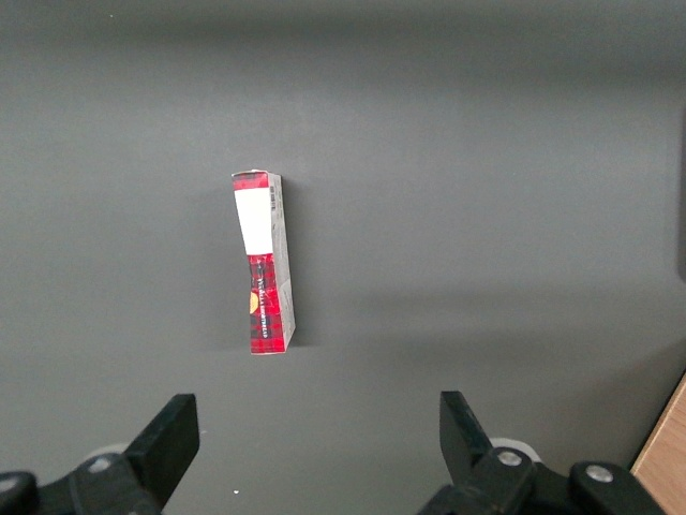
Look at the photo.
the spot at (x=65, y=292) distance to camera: 0.54 meters
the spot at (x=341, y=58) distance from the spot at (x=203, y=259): 0.30 meters
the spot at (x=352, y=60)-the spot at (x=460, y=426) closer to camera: The spot at (x=460, y=426)
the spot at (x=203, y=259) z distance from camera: 0.53 meters
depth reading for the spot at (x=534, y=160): 0.51 meters
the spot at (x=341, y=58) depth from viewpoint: 0.49 meters
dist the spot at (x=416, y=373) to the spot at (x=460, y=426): 0.47 meters
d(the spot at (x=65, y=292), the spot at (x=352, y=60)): 0.47 meters
